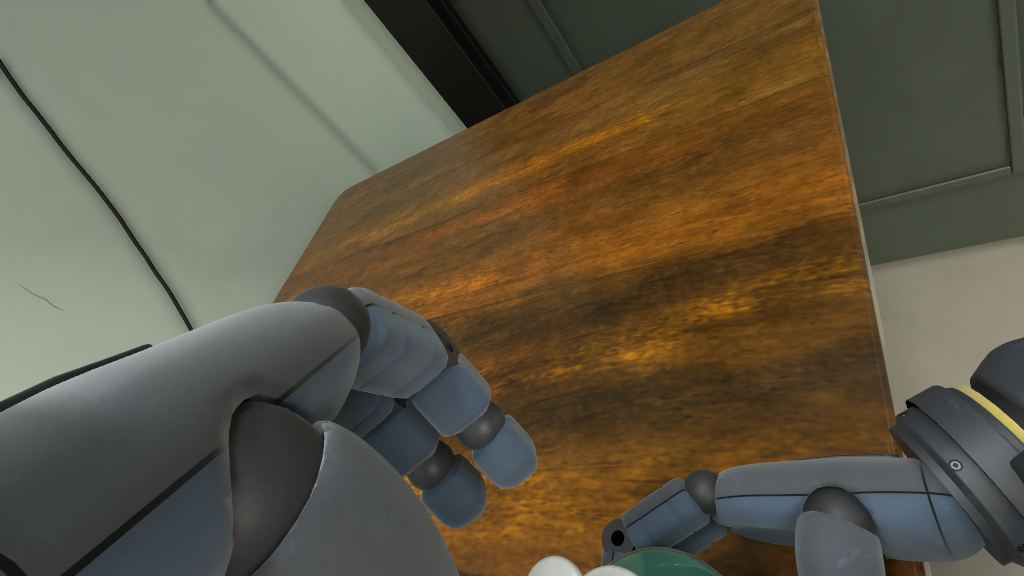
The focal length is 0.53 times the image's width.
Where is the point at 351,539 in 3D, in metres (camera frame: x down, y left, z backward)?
(0.030, 0.019, -0.066)

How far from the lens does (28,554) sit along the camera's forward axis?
0.042 m

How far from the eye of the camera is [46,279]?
2.439ft

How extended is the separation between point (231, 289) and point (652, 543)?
890mm

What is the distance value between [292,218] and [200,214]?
17.0 cm

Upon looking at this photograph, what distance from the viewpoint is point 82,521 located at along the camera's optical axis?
0.046m

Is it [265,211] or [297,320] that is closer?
[297,320]

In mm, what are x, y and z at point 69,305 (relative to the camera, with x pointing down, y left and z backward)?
(24, 602, -757)

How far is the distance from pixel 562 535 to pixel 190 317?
2.490 feet

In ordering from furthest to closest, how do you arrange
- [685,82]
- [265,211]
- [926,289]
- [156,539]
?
[926,289], [265,211], [685,82], [156,539]

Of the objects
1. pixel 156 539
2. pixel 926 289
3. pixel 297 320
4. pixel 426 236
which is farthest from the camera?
pixel 926 289

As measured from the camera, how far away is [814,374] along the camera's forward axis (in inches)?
12.84

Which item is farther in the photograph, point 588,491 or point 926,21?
point 926,21

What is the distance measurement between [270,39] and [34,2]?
1.131 feet

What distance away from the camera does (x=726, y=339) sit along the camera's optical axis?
37.6 cm

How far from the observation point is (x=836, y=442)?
297 mm

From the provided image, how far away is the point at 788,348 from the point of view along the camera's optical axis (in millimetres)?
346

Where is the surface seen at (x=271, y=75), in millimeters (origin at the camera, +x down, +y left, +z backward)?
(-417, 472, -1091)

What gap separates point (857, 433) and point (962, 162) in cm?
92.8

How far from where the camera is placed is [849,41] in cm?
84.3

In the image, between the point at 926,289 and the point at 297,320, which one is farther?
the point at 926,289

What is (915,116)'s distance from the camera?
90.8 centimetres

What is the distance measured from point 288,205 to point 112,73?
32.8cm
